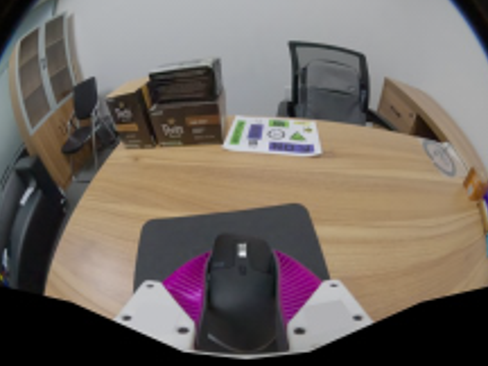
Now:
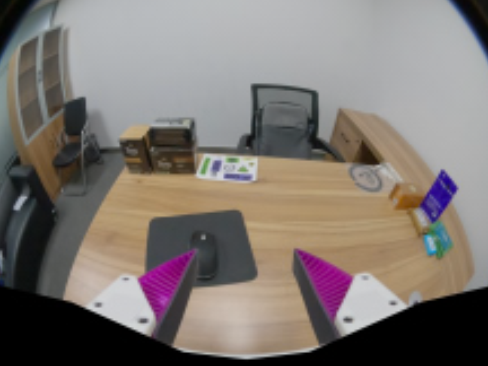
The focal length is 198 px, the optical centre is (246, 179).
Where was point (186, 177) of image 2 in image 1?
[208, 149]
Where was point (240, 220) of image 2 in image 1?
[307, 222]
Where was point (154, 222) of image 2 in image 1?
[151, 228]
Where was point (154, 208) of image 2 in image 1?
[155, 203]
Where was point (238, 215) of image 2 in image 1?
[302, 214]
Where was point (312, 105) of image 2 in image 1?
[361, 68]
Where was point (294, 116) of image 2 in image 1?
[344, 78]
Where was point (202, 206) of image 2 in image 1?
[235, 197]
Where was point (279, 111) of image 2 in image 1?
[326, 71]
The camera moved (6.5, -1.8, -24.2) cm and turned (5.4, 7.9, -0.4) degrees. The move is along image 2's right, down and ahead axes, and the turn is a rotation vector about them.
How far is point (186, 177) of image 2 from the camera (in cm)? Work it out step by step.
In image 1: (208, 149)
Lens distortion: small
Without the rotation = (208, 149) rotated by (-5.4, -7.9, 0.4) degrees = (179, 167)
Disparity in y = 167 - 177 = -10 px
Pixels from centre = 167 - 179 = -12 px
Depth = (focal length · move down - pixels from centre · move ahead) / disparity = (198 · (-1.8) - (-12) · (-24.2)) / (-10) = (-356.4 - 290.4) / (-10) = -646.8 / (-10) = 64.7 cm
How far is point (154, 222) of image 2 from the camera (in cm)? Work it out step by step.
In image 1: (151, 228)
Lens distortion: too large to triangulate
Estimated depth ≈ 48.3 cm
